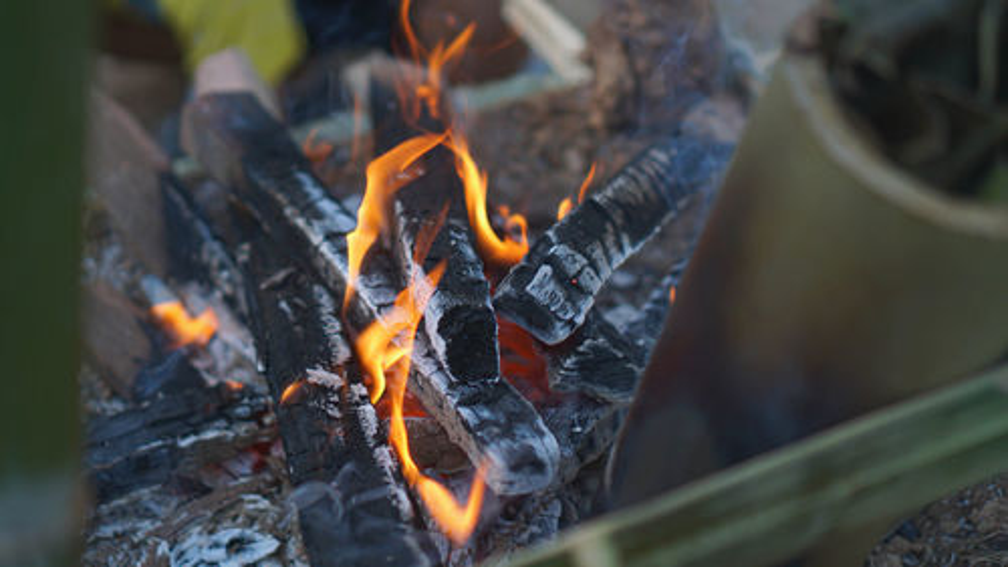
- the charred wood at pixel column 327, row 424 real width: 2.3 inches
- width of the wooden stick at pixel column 605, row 235 in scene: 1.9 inches
